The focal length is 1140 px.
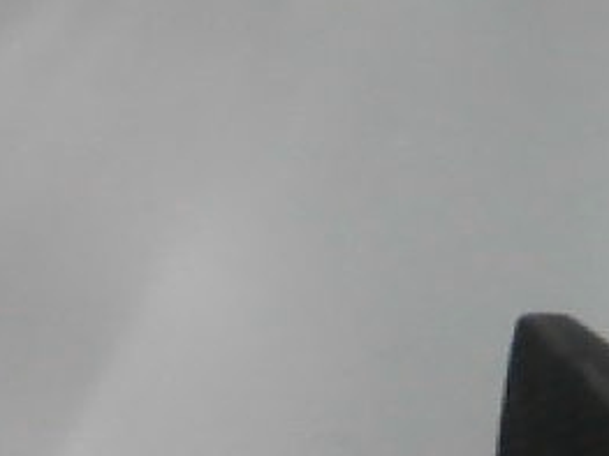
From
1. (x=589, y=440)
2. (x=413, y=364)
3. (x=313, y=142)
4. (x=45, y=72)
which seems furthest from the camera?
(x=45, y=72)

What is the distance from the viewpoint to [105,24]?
2.058 metres

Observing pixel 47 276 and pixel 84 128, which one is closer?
pixel 47 276

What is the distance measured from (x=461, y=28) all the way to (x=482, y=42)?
5.4 centimetres

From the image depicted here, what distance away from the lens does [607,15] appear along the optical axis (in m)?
2.037

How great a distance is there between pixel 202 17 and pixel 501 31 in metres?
0.529

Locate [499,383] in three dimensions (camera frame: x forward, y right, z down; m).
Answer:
(1.441, 0.231, 0.184)

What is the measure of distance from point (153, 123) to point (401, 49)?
0.454 m

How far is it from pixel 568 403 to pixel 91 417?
1.165 metres

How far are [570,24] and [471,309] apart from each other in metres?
0.715

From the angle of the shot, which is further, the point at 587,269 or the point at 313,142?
the point at 313,142

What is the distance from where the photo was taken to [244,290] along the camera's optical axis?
5.115ft

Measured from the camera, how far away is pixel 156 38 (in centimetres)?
202.1

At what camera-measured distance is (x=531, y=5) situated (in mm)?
2063

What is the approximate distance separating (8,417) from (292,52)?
955mm

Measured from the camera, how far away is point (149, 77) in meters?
1.927

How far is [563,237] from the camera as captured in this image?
1.625 metres

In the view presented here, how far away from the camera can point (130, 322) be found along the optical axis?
1.326m

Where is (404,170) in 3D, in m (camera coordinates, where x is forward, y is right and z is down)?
(1.737, 0.148, -0.087)

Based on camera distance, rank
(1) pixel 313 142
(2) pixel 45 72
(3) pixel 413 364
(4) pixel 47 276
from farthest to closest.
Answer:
(2) pixel 45 72, (1) pixel 313 142, (4) pixel 47 276, (3) pixel 413 364

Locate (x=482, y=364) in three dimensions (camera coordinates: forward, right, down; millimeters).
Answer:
(1464, 216, 165)

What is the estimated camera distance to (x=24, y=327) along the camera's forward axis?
1319 millimetres

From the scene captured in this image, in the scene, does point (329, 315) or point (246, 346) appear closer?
point (246, 346)
